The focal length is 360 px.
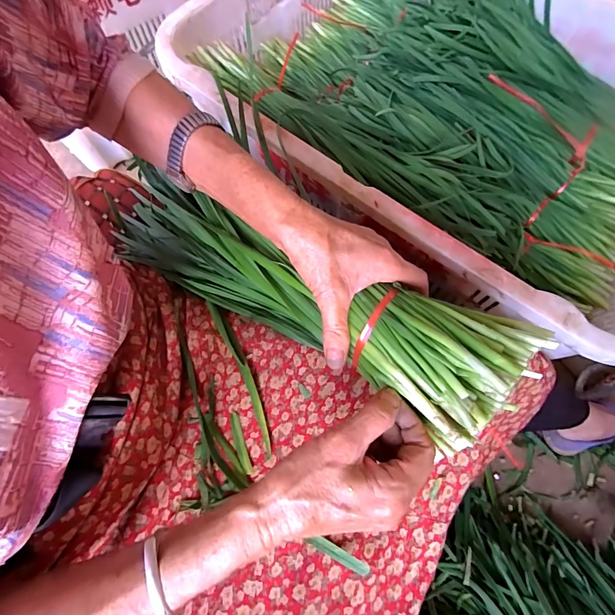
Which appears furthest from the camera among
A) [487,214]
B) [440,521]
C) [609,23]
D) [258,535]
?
[609,23]

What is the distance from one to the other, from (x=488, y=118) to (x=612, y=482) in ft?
2.116

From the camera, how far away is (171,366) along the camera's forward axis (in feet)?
1.126

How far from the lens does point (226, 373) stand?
36.3 centimetres

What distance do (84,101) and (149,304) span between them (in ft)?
0.576

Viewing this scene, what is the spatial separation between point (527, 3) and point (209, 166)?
0.584 meters

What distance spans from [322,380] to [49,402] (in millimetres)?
214

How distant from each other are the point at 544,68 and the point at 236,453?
65.2cm

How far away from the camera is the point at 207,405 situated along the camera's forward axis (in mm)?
356

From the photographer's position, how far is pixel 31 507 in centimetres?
20.4

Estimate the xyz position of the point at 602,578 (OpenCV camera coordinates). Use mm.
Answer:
(444, 408, 546)

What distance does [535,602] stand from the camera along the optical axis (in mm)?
502

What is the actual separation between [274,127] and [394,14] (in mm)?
384

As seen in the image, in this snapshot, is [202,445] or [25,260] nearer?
[25,260]

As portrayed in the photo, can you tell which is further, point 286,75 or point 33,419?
point 286,75

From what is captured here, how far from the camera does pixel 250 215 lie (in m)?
0.269

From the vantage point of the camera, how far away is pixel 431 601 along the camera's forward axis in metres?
0.545

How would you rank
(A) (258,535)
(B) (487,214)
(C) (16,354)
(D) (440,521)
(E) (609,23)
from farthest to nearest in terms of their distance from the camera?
(E) (609,23), (B) (487,214), (D) (440,521), (A) (258,535), (C) (16,354)

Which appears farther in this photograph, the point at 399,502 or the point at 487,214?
the point at 487,214

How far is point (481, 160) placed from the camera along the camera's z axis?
1.649 feet

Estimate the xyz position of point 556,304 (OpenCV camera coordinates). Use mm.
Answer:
(231, -3, 337)

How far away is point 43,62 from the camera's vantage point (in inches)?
8.90

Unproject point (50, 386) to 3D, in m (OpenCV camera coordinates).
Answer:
(-0.149, 0.046, 0.211)
